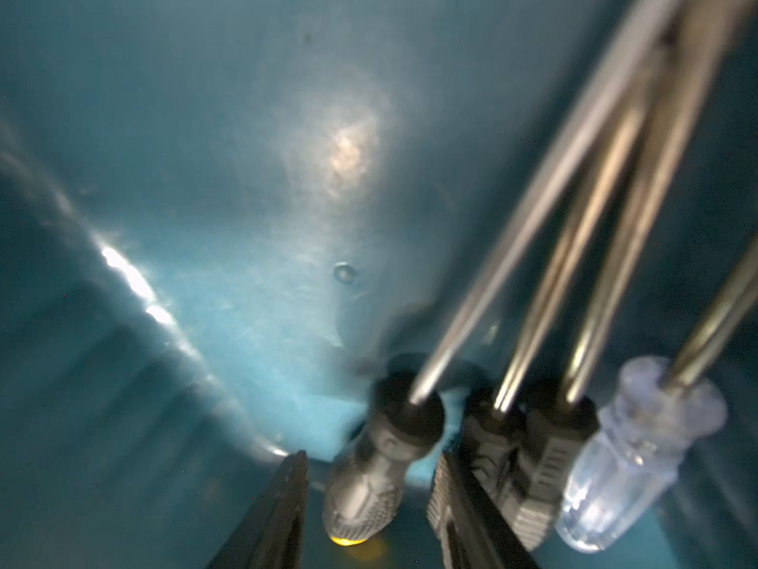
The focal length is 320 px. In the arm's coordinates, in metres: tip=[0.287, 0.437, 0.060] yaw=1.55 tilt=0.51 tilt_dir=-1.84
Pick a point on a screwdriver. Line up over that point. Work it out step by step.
Screwdriver: at (375, 473)
Where the gripper would land: (377, 469)
Gap right in the image ≈ 0.000 m
Gap up in the image ≈ -0.002 m
Image right, in the arm's axes = (cos(yaw), sin(yaw)) = (cos(1.55), sin(1.55)) = (0.021, 1.000)
Image up, in the arm's axes = (-sin(yaw), cos(yaw)) = (-1.000, 0.021)
Move = gap right × image right + gap up × image up = 0.000 × (0.021, 1.000) + (-0.002) × (-1.000, 0.021) = (0.002, 0.000) m
New position = tip + move = (0.287, 0.437) + (0.002, 0.000) = (0.289, 0.437) m
Length of the move = √(0.002² + 0.000²) = 0.002 m
Lined up before the move (within 0.02 m)? 0.002 < 0.02, so yes
